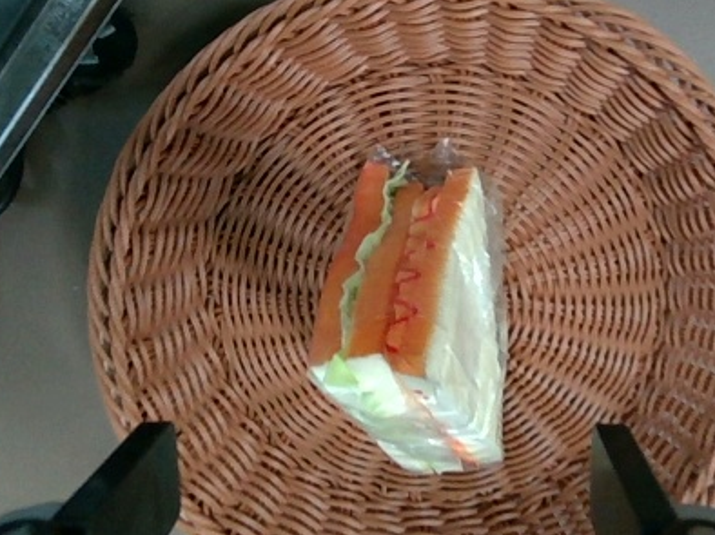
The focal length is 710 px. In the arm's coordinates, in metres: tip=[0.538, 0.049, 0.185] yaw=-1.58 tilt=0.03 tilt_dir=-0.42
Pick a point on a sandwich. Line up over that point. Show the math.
Sandwich: pixel (411, 320)
Where the gripper would land: (398, 363)
Error right in the picture ≈ 0.004 m
Error up in the picture ≈ 0.009 m
Picture right, in the arm's axes = (cos(yaw), sin(yaw)) = (cos(-1.58), sin(-1.58)) = (-0.009, -1.000)
Picture up, in the arm's axes = (-sin(yaw), cos(yaw)) = (1.000, -0.009)
Move = error right × picture right + error up × picture up = 0.004 × (-0.009, -1.000) + 0.009 × (1.000, -0.009) = (0.009, -0.004) m
Target = tip + move = (0.538, 0.049) + (0.009, -0.004) = (0.547, 0.045) m
Distance to move = √(0.009² + (-0.004)²) = 0.010 m
Lined up before the move (within 0.02 m)? 0.010 < 0.02, so yes
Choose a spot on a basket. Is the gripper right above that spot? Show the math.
Basket: pixel (654, 149)
Where the gripper would land: (398, 363)
Error right in the picture ≈ 0.109 m
Error up in the picture ≈ 0.057 m
Picture right, in the arm's axes = (cos(yaw), sin(yaw)) = (cos(-1.58), sin(-1.58)) = (-0.009, -1.000)
Picture up, in the arm's axes = (-sin(yaw), cos(yaw)) = (1.000, -0.009)
Move = error right × picture right + error up × picture up = 0.109 × (-0.009, -1.000) + 0.057 × (1.000, -0.009) = (0.056, -0.110) m
Target = tip + move = (0.538, 0.049) + (0.056, -0.110) = (0.594, -0.061) m
Distance to move = √(0.056² + (-0.110)²) = 0.123 m
Lined up (within 0.02 m)? 0.123 ≥ 0.02, so no
